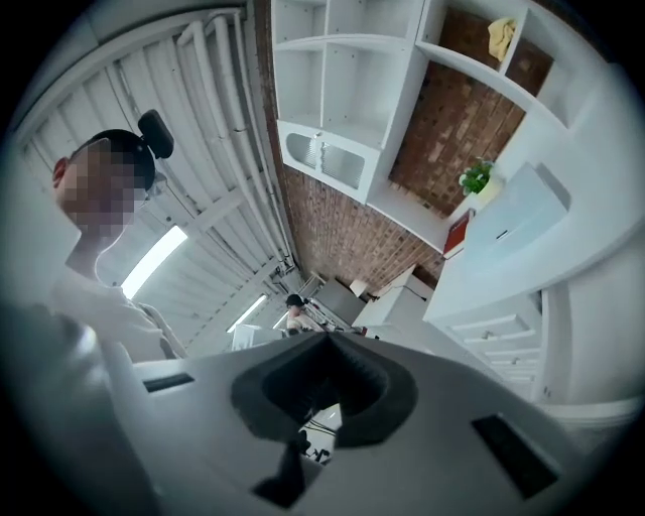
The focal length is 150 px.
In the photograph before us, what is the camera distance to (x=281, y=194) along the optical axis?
1.956 metres

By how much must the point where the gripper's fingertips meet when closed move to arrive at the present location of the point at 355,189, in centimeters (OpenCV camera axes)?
(14.6, -40.3, 63.7)

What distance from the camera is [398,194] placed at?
0.826m

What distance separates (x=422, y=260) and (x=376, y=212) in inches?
22.28

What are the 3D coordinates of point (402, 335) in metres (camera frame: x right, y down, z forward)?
(0.622, 0.649, 1.123)

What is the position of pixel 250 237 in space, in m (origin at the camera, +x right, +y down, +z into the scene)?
(-1.349, -0.352, 2.463)

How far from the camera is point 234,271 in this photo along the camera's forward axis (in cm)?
260.2

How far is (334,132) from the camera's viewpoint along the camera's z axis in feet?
1.905

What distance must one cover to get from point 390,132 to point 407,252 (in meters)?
0.996

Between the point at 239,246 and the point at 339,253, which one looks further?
the point at 239,246

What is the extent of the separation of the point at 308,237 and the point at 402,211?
1743mm

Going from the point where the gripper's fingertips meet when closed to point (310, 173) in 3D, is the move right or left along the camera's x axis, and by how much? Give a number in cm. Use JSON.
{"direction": "left", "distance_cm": 9.9}

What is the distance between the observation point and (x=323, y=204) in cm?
154.6

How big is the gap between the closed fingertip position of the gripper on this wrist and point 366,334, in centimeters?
194.2

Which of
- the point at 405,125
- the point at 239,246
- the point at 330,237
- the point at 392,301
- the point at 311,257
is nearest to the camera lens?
the point at 405,125

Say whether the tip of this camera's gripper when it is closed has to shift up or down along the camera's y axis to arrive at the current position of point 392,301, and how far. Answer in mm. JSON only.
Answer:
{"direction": "down", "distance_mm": 301}

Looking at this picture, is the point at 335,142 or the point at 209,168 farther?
the point at 209,168

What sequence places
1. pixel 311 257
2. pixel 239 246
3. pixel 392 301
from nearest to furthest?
pixel 392 301
pixel 239 246
pixel 311 257

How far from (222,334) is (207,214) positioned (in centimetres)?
305.6

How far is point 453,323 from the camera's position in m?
0.414

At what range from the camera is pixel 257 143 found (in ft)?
4.005

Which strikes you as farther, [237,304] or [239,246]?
[237,304]

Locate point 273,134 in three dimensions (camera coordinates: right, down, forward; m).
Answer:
(-0.544, -1.228, 1.227)

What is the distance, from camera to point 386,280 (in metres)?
1.767

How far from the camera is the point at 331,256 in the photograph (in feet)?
7.586

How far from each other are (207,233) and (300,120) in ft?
6.173

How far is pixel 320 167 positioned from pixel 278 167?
1.110 m
